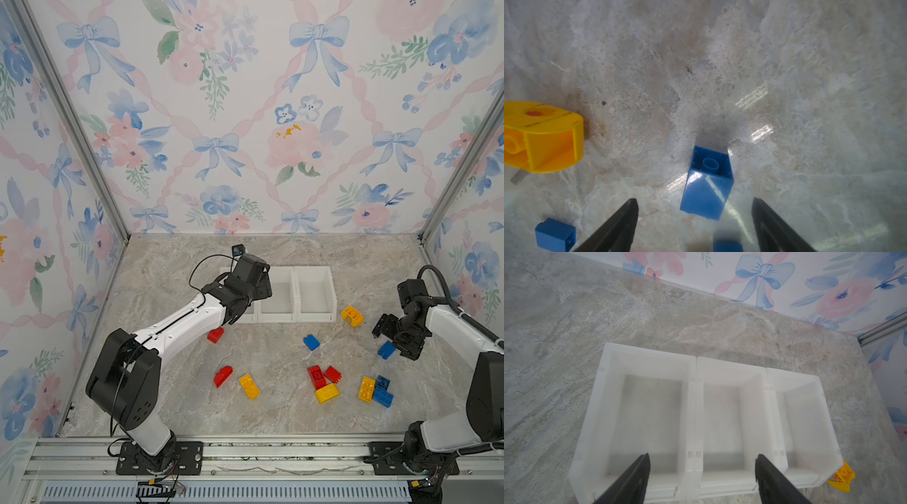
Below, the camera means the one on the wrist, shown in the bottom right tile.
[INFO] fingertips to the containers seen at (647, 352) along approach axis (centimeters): 12.8
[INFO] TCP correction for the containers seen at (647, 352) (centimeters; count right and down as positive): -7.2, -3.4
